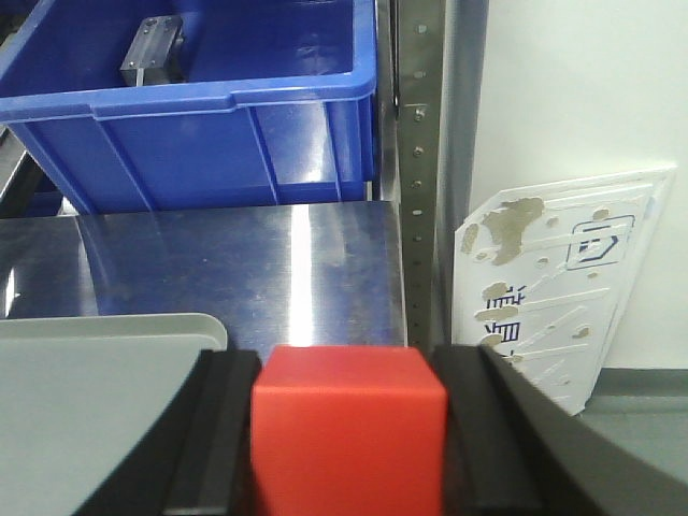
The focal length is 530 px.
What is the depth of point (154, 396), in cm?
39.9
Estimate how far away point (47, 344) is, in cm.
44.2
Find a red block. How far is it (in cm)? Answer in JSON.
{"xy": [349, 418], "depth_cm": 8.9}
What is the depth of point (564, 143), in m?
0.75
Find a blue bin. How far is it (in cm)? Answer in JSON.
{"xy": [269, 126], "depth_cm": 48.3}
